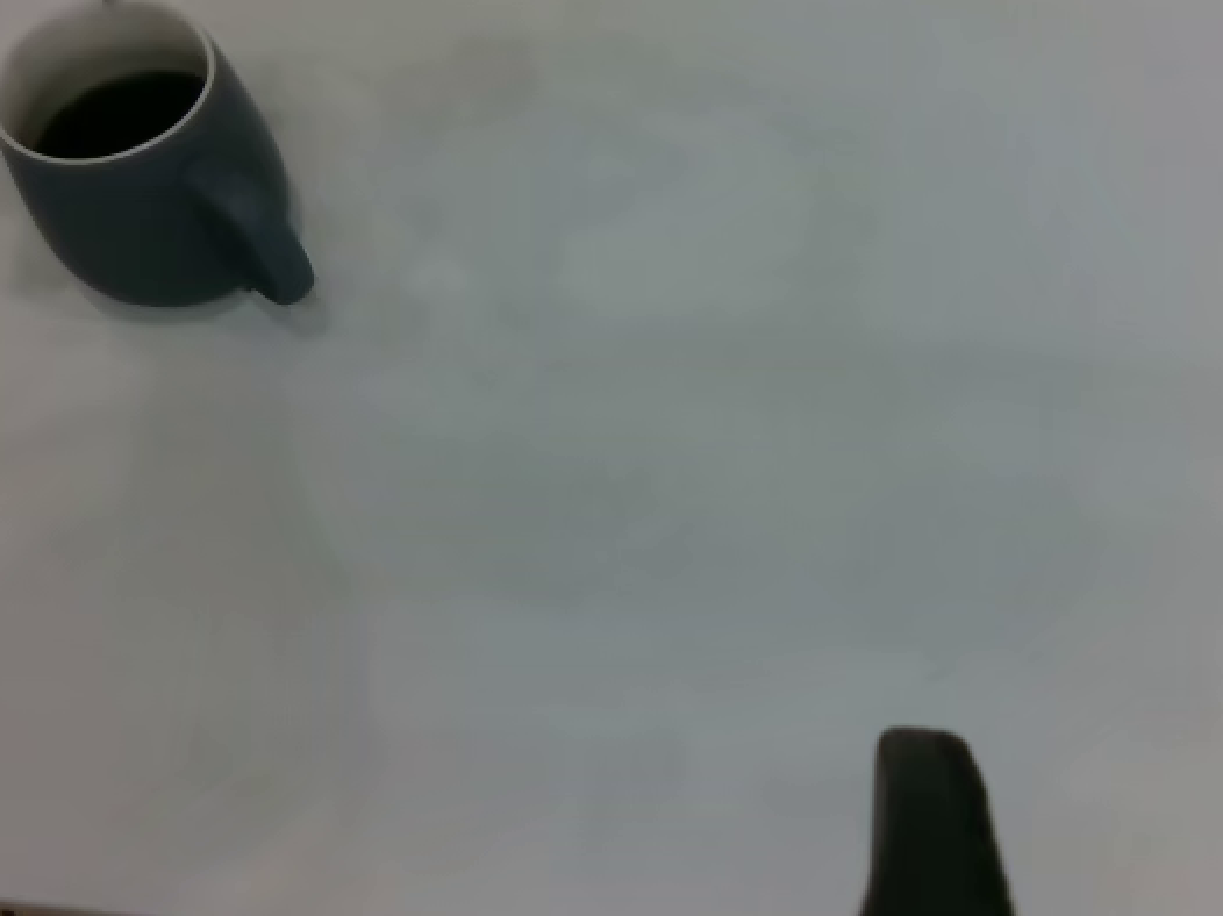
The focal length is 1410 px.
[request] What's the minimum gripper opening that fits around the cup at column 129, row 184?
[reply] About 9.6 centimeters
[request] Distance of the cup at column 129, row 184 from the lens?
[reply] About 52.4 centimeters
